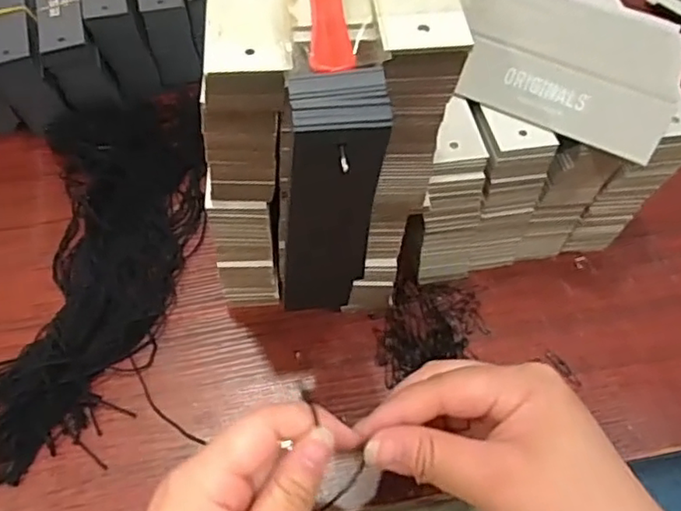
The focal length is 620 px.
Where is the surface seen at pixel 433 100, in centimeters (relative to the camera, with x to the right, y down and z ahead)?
(3.7, -6.2, 24.6)

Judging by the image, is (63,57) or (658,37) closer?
(658,37)

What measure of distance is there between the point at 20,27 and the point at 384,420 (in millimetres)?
369

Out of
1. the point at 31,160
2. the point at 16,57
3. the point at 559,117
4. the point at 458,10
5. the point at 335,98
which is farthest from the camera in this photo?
the point at 31,160

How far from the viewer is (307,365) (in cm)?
37.9

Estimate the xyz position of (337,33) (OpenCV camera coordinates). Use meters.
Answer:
(-0.001, -0.080, 0.219)

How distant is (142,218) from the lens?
411mm

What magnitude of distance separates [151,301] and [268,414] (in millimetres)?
171

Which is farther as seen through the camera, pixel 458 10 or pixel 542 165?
pixel 542 165

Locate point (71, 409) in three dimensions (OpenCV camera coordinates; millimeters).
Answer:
(-155, 89, 354)

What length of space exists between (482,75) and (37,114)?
1.053 ft

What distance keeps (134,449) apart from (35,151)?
9.91 inches

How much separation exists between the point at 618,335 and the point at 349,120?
27.6cm

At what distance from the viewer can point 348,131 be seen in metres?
0.196

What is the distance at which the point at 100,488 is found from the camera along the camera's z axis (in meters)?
0.336

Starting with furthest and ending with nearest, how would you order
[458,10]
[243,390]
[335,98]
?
[243,390] > [458,10] > [335,98]

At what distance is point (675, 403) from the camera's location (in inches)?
14.82

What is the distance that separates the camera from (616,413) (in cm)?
37.3

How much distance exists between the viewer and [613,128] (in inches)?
12.80

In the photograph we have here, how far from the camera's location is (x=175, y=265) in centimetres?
40.8

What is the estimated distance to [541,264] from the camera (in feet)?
1.376

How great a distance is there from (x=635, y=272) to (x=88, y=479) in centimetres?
35.8
